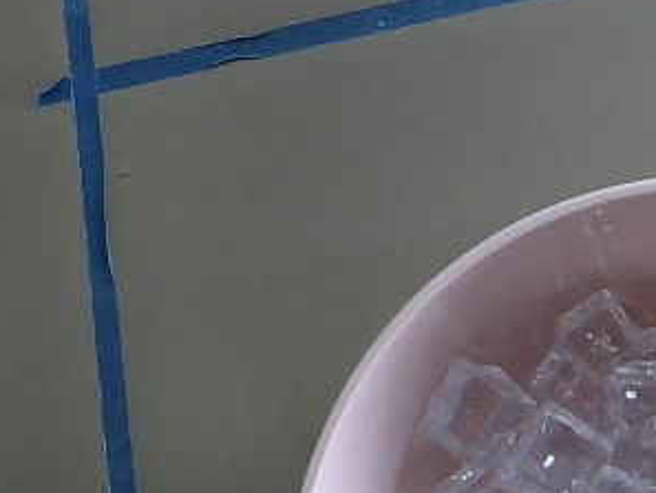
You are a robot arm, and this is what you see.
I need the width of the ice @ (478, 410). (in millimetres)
25 millimetres

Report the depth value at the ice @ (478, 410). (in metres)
0.295 metres

